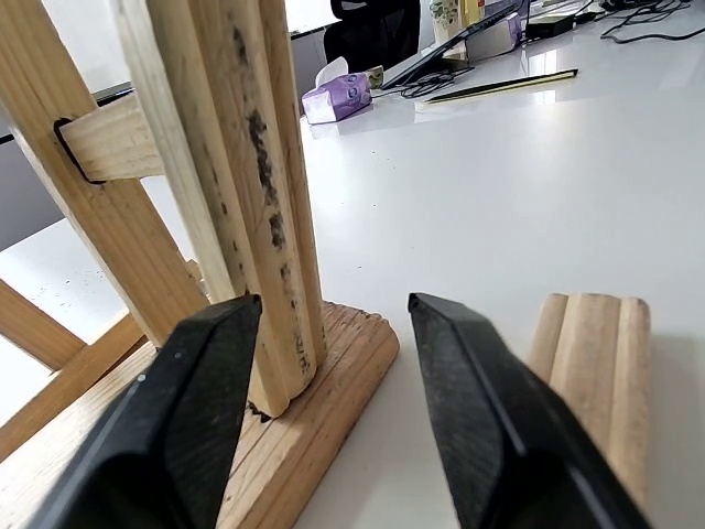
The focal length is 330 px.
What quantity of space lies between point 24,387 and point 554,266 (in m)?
0.366

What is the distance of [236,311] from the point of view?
87 millimetres

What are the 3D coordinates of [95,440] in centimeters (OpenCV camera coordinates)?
(-4.0, 2.5, 5.3)

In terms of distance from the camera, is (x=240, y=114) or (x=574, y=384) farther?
(x=574, y=384)

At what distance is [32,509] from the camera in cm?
13.0

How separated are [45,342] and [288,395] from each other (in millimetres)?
199

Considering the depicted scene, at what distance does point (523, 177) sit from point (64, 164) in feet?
0.971

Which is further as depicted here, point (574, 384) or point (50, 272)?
point (50, 272)

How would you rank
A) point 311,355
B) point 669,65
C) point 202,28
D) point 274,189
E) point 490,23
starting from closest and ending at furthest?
point 202,28 < point 274,189 < point 311,355 < point 669,65 < point 490,23

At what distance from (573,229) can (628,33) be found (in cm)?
60.9

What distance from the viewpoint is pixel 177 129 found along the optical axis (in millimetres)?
75

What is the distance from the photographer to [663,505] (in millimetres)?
94

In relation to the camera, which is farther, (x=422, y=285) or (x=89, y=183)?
(x=422, y=285)

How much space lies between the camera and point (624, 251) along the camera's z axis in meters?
0.175

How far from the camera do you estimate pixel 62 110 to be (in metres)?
0.146

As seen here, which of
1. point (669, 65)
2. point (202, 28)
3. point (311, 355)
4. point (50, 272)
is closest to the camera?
point (202, 28)

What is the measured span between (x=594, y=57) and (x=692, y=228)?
47.9cm

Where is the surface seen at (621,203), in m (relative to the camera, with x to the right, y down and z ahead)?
(0.172, -0.049, 0.206)

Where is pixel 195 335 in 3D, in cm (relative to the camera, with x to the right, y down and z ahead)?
(-3.2, 1.1, 7.3)

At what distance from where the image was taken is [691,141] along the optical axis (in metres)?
0.236

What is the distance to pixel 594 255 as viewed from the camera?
17.9 centimetres

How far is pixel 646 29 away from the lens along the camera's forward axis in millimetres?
530

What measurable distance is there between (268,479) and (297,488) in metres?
0.014
